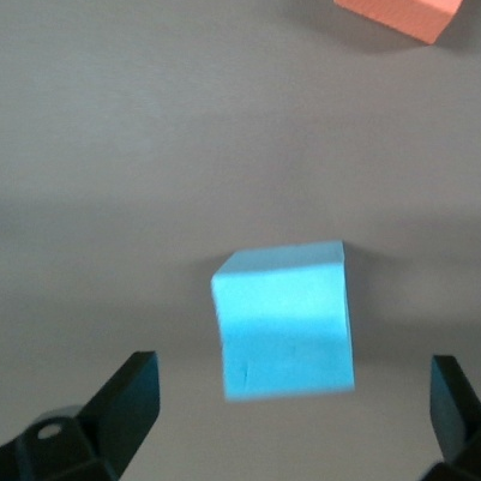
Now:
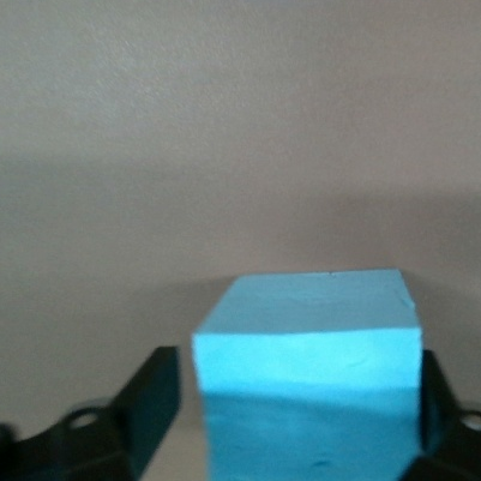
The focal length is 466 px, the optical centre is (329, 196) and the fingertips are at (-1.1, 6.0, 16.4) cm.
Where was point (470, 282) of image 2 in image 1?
[391, 249]
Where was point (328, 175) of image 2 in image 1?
[292, 181]
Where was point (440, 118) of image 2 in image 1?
[364, 141]
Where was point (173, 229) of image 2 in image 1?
[189, 222]
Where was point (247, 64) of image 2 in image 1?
[236, 110]
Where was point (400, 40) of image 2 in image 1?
[335, 91]
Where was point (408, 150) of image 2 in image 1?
[344, 163]
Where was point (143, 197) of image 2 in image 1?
[168, 201]
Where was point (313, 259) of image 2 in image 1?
[285, 237]
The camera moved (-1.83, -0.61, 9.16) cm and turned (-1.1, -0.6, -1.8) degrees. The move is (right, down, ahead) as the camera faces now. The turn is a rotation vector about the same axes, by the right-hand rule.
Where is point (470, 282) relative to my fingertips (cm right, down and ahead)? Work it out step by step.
Match in image 1: (391, 249)
Lens distortion: small
Corrected for the turn = (391, 249) rotated by (1.1, 0.6, 1.8) degrees = (394, 242)
Shift in x = 394 - 470 = -76 px
Pixels from centre = 394 - 329 = 65 px
Depth = (focal length · move right - pixels from centre · move ahead) / shift = (466 · (-1.83) - 65 · 9.16) / (-76) = (-852.78 - 595.4) / (-76) = -1448.18 / (-76) = 19.1 cm
Right of the camera = (x - centre x) · depth / focal length = (470 - 329) · 19.1 / 466 = 5.8 cm
Down from the camera = (y - centre y) · depth / focal length = (282 - 196) · 19.1 / 466 = 3.5 cm
Offset = (right, down, depth) - fingertips = (5.8, 3.5, 19.1) - (-1.1, 6.0, 16.4) = (6.9, -2.5, 2.7) cm
If I closed now, would that point be between the fingertips? no
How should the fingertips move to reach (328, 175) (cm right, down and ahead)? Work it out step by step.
Match in image 1: (292, 181)
Lens distortion: small
Corrected for the turn = (292, 181) rotated by (1.1, 0.6, 1.8) degrees = (298, 171)
Shift in x = 298 - 328 = -30 px
Pixels from centre = 298 - 329 = -31 px
Depth = (focal length · move right - pixels from centre · move ahead) / shift = (466 · (-1.83) - (-31) · 9.16) / (-30) = (-852.78 - (-283.96)) / (-30) = -568.82 / (-30) = 19.0 cm
Right of the camera = (x - centre x) · depth / focal length = (328 - 329) · 19.0 / 466 = 0.0 cm
Down from the camera = (y - centre y) · depth / focal length = (175 - 196) · 19.0 / 466 = -0.9 cm
Offset = (right, down, depth) - fingertips = (0.0, -0.9, 19.0) - (-1.1, 6.0, 16.4) = (1.1, -6.9, 2.6) cm
If I closed now, would that point be between the fingertips? no
